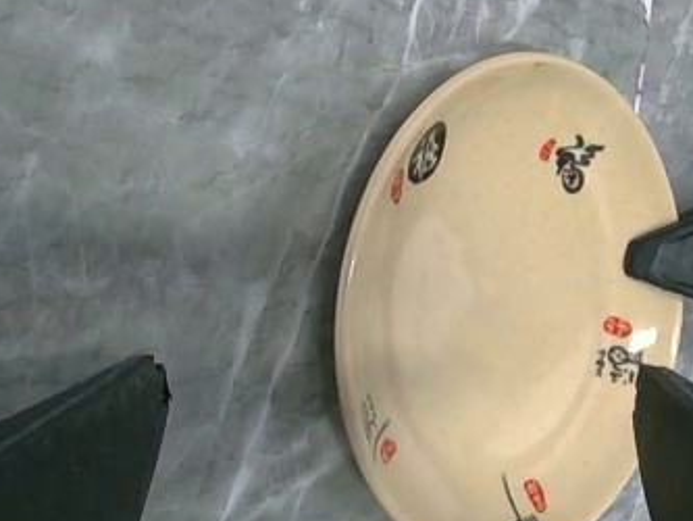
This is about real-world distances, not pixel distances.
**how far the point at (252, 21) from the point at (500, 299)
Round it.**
My estimate is 4 in.

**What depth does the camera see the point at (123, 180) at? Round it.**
The camera is 7 in from the point at (123, 180).

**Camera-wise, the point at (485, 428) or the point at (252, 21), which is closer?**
That would be the point at (252, 21).

